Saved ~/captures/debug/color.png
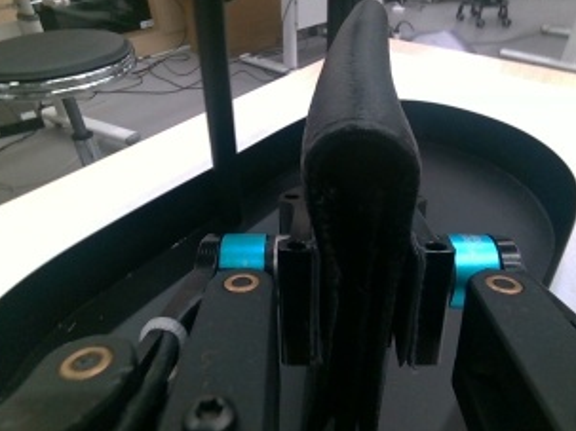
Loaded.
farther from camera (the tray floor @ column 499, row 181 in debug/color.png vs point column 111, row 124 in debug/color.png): point column 111, row 124 in debug/color.png
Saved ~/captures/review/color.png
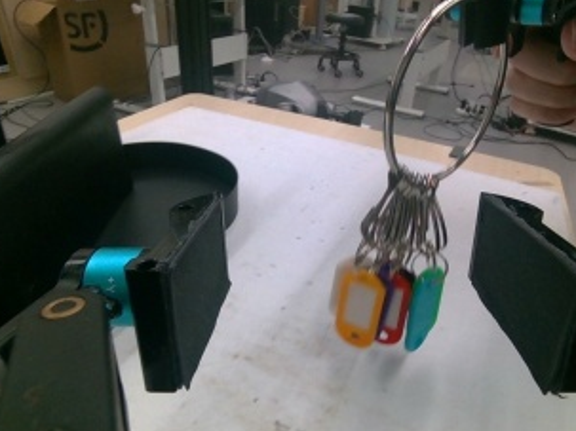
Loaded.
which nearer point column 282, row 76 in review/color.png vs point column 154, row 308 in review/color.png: point column 154, row 308 in review/color.png
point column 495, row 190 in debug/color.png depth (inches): 9
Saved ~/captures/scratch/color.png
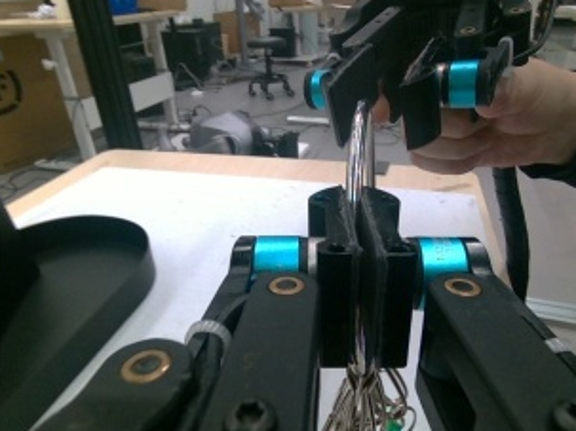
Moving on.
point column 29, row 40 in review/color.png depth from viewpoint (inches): 93
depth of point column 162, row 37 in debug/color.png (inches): 96
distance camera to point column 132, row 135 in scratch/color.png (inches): 54
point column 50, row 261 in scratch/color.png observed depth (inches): 16
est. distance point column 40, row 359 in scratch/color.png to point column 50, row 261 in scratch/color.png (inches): 5
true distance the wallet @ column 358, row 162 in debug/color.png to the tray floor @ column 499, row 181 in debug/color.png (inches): 8
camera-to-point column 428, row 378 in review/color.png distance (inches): 9
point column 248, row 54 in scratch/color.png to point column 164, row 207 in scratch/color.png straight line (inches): 154
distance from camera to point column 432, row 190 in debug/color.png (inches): 9
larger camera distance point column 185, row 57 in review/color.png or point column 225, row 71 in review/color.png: point column 225, row 71 in review/color.png
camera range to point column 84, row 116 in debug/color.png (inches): 68
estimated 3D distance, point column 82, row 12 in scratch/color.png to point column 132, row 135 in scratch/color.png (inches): 14
